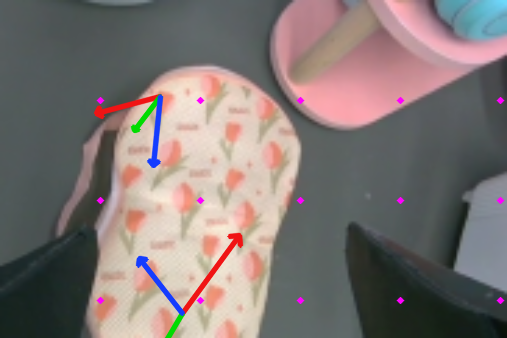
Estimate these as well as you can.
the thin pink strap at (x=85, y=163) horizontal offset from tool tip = left: 13.3 cm
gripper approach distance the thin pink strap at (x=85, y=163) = 20.4 cm
